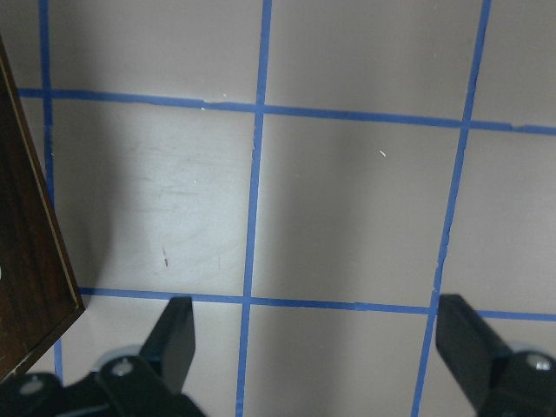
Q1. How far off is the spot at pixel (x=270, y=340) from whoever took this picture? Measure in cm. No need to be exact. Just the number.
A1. 53

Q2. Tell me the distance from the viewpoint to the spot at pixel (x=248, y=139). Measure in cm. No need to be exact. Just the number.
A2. 47

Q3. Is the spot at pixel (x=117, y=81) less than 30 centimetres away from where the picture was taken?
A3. no

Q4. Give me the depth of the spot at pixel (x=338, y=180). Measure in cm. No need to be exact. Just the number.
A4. 48

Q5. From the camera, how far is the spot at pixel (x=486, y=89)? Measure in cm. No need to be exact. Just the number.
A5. 46

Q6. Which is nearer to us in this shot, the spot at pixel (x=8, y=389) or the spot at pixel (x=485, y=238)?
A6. spot at pixel (x=8, y=389)

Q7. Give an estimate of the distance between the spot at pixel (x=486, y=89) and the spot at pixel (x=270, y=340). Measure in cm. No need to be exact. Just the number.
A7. 40

